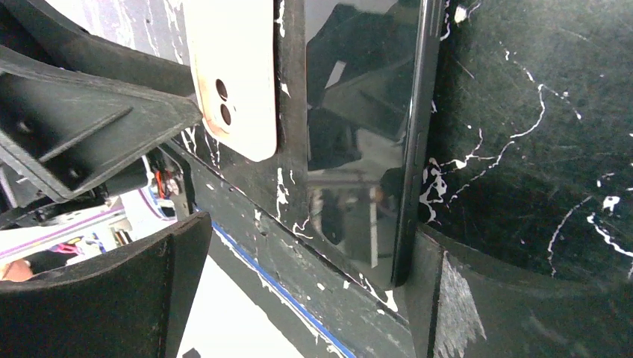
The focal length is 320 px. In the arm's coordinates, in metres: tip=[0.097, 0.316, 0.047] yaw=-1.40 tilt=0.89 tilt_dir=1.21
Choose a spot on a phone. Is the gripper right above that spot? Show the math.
Phone: at (359, 134)
Spot straight below the gripper: (327, 206)
Error right in the image ≈ 0.017 m
Error up in the image ≈ 0.042 m
Image right, in the arm's axes = (cos(yaw), sin(yaw)) = (cos(-1.40), sin(-1.40)) = (0.170, -0.985)
Image up, in the arm's axes = (-sin(yaw), cos(yaw)) = (0.985, 0.170)
Move = error right · image right + error up · image up = 0.017 · (0.170, -0.985) + 0.042 · (0.985, 0.170) = (0.044, -0.010) m
Goal = tip + move = (0.097, 0.316) + (0.044, -0.010) = (0.141, 0.306) m
Distance to move = √(0.044² + (-0.010)²) = 0.045 m
Lined up (within 0.02 m)? 0.045 ≥ 0.02, so no
